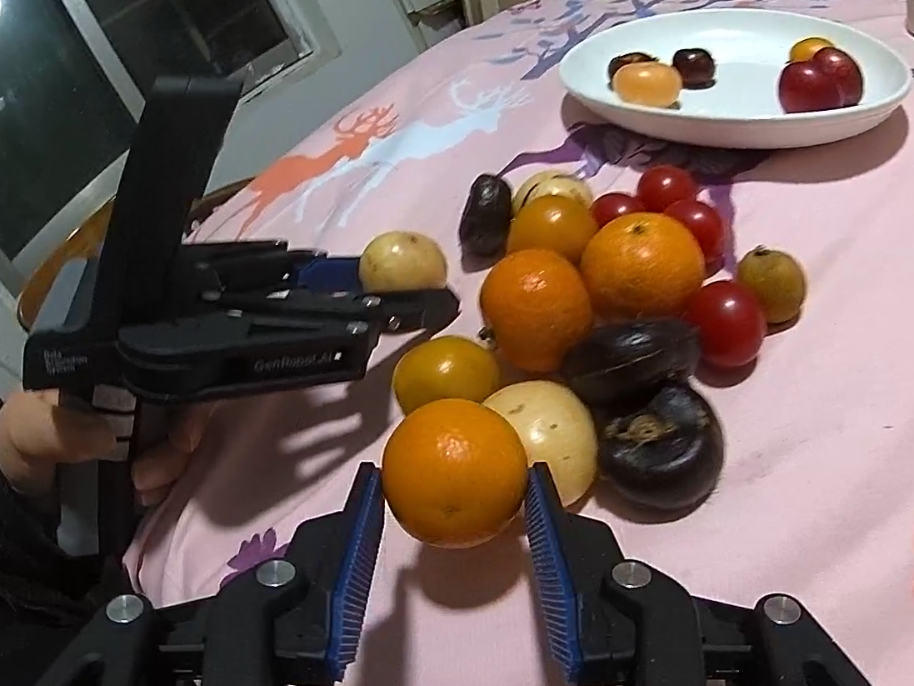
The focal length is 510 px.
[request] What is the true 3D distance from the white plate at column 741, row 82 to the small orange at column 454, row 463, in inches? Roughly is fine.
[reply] About 14 in apart.
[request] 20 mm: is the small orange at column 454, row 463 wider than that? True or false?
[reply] True
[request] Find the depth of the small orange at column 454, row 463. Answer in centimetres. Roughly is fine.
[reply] Roughly 11 cm from the viewpoint.
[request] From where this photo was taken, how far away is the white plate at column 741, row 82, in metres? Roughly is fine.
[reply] Roughly 0.29 m.
